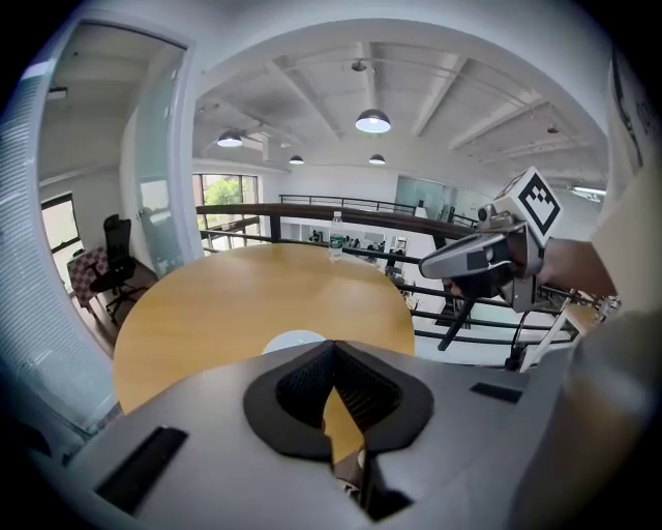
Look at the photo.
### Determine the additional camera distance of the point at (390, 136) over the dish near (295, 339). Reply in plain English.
Measured from the camera, the point at (390, 136) sits behind the dish near (295, 339) by 442 centimetres.

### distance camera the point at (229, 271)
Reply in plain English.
From the look of it, the point at (229, 271) is 61 centimetres from the camera.

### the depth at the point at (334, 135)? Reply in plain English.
The picture puts the point at (334, 135) at a depth of 483 centimetres.

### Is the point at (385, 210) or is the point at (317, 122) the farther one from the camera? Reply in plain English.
Of the pair the point at (385, 210) and the point at (317, 122), the one farther out is the point at (385, 210).

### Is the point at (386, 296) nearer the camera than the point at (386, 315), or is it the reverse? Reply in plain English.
Between the point at (386, 296) and the point at (386, 315), the one that comes first in depth is the point at (386, 315).

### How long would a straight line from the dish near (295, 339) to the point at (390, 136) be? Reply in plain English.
Measured in 3D, the distance from the dish near (295, 339) to the point at (390, 136) is 718 centimetres.

